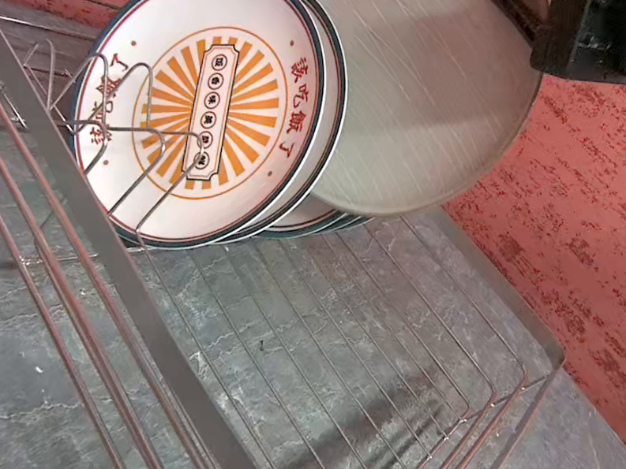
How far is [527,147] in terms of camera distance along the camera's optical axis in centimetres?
78.3

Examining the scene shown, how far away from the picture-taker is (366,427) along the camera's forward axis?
388 mm

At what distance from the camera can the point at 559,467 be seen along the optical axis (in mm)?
504

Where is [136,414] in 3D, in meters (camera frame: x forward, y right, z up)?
(0.294, -0.089, -0.086)

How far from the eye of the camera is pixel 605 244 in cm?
71.3

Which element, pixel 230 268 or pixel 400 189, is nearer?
pixel 400 189

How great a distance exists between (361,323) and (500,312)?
0.958ft

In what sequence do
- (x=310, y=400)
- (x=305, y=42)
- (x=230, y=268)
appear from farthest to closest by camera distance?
(x=230, y=268) → (x=310, y=400) → (x=305, y=42)

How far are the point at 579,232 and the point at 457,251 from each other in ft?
0.60

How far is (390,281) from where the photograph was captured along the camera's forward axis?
555mm

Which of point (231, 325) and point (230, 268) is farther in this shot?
point (230, 268)

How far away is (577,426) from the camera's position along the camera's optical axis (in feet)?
1.93

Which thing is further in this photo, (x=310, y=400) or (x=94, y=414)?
(x=310, y=400)

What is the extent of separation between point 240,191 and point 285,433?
14.3cm

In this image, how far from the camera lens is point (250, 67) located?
0.35 meters

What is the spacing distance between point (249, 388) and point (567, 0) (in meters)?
0.27

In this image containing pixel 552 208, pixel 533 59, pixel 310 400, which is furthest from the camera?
pixel 552 208

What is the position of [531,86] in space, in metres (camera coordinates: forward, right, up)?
(0.297, 0.130, 0.082)

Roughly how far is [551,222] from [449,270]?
212 mm

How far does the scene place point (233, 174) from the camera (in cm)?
33.8

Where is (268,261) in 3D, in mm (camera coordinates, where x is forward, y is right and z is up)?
(454, -34, -20)

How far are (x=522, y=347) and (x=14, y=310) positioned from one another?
551 mm

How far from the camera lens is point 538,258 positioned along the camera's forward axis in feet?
2.54
